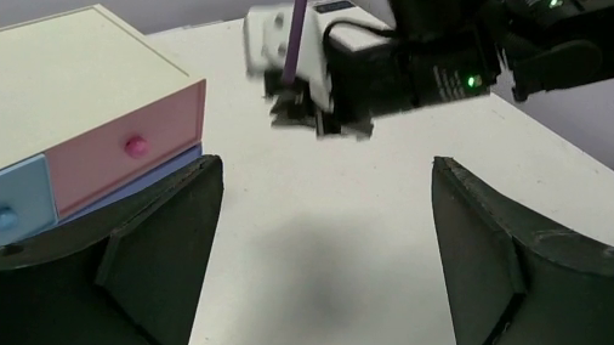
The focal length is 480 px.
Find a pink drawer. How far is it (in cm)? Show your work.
Position in the image: (112, 154)
Edge pixels: (52, 186), (203, 110)
Size in pixels = sqrt((203 - 52)^2 + (186 - 110)^2) = 169 px
Actual size: about 14.5 cm
Distance = focal length * actual size / size in pixels = 480 * 14.5 / 169 = 41.2 cm
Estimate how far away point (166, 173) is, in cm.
46.6
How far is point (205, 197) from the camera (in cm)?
13.4
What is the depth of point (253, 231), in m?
0.52
